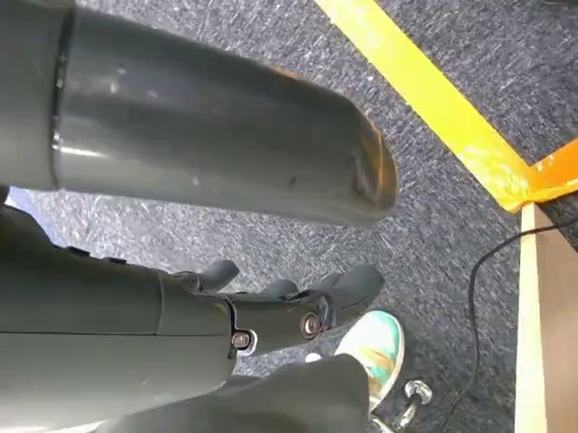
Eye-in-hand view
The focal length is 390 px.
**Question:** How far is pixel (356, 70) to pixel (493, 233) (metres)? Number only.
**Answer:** 0.324

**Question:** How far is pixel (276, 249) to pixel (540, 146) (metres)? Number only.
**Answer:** 0.473

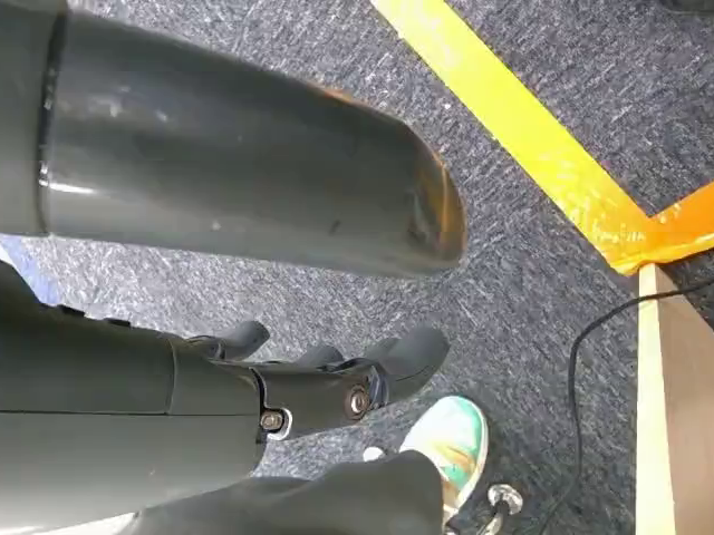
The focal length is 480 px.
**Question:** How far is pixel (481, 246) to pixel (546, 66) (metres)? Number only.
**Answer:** 0.222

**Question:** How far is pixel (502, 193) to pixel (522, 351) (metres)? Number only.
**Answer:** 0.210

